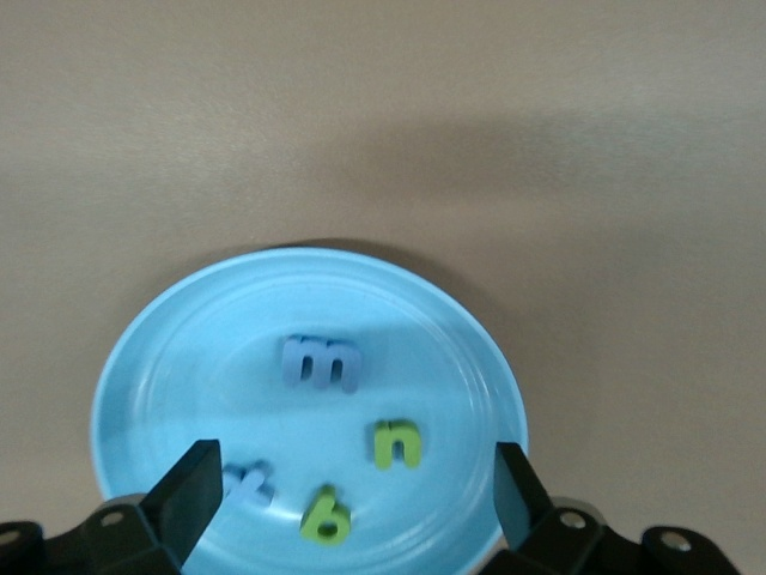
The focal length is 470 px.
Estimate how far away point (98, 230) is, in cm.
20.9
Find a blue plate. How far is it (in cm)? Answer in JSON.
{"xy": [193, 371], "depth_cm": 22.2}
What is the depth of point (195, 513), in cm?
13.1
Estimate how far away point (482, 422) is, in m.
0.23
